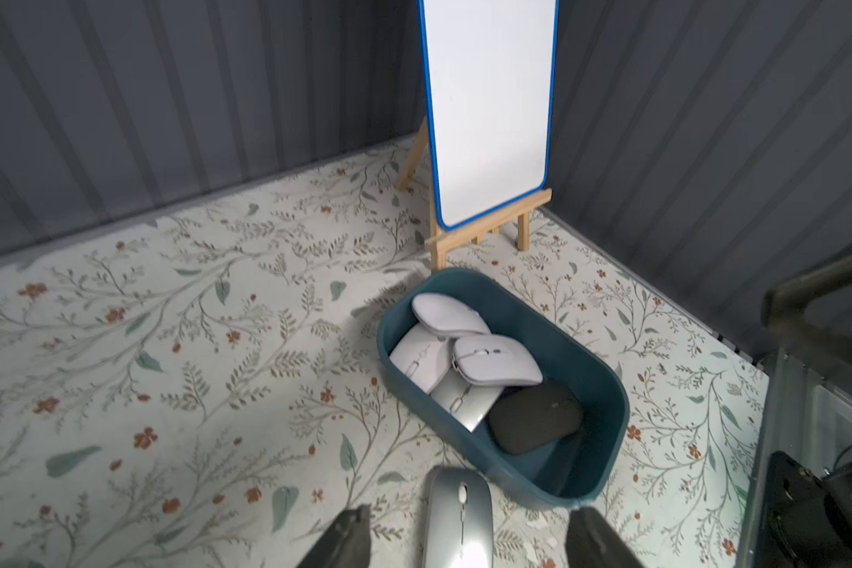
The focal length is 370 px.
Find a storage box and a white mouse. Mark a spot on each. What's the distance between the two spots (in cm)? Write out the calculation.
Storage box: pixel (556, 476), depth ≈ 36.8 cm
White mouse: pixel (494, 361), depth ≈ 37.8 cm
Difference across the image ≈ 12.4 cm
Depth difference = 37.8 − 36.8 = 1.0 cm
Total distance = √(difference across the image² + depth difference²) = √(12.4² + 1.0²) = 12.4 cm
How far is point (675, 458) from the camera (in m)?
0.418
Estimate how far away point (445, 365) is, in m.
0.385
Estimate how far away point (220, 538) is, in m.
0.276
